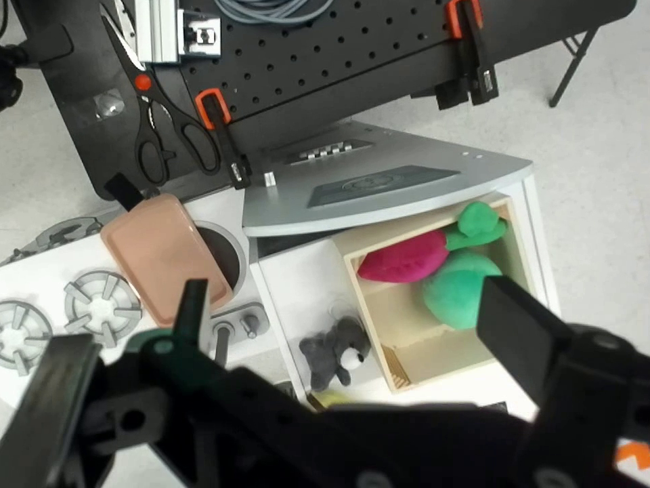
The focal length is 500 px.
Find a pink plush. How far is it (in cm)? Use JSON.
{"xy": [407, 261], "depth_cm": 39.3}
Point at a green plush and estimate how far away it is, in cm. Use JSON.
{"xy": [455, 283], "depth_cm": 40.0}
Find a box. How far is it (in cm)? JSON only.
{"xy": [424, 351], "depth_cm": 45.5}
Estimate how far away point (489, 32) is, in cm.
50.5
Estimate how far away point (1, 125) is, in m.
1.272
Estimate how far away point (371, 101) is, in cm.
53.2
